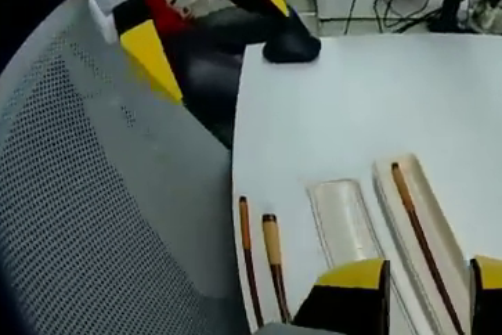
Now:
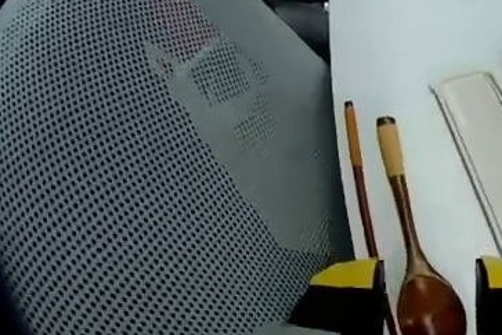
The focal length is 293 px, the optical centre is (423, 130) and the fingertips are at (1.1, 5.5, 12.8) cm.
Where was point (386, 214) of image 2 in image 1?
[268, 295]
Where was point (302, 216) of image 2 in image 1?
[212, 274]
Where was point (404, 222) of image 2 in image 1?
[280, 304]
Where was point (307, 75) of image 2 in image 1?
[212, 165]
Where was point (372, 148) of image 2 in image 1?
[259, 239]
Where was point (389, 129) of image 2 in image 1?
[271, 225]
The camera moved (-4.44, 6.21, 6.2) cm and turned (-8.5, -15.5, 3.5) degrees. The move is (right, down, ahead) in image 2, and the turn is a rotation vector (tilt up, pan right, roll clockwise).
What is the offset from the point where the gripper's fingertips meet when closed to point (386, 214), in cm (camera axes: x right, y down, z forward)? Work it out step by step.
Match in image 1: (268, 295)
Lens distortion: too large to triangulate
Estimated depth ≈ 19.9 cm
Right of the camera ≈ -2.5 cm
Down from the camera ≈ 5.9 cm
From the fingertips = (right, down, depth) − fingertips = (-2.5, 5.9, 19.9) − (1.1, 5.5, 12.8) = (-3.6, 0.4, 7.1) cm
Is that point where the fingertips would close? no
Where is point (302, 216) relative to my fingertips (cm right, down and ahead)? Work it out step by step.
Match in image 1: (212, 274)
Lens distortion: too large to triangulate
Estimated depth ≈ 18.3 cm
Right of the camera ≈ -8.3 cm
Down from the camera ≈ 5.9 cm
From the fingertips = (right, down, depth) − fingertips = (-8.3, 5.9, 18.3) − (1.1, 5.5, 12.8) = (-9.4, 0.4, 5.5) cm
Is that point where the fingertips would close? no
